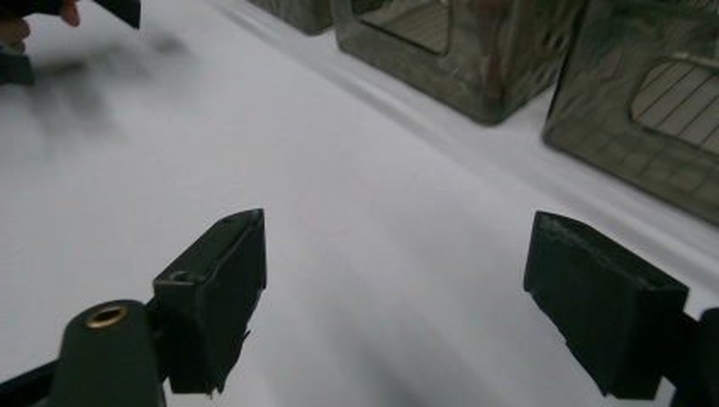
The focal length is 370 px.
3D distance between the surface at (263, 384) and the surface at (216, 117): 17.6 cm.
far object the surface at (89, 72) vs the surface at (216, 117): The surface at (89, 72).
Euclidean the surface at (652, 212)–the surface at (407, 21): 22.7 cm.
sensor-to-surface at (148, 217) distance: 19.2 cm.
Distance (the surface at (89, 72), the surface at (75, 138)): 10.0 cm.
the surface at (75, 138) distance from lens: 24.9 cm.
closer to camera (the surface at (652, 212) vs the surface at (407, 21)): The surface at (652, 212).
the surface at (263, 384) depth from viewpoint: 13.2 cm.
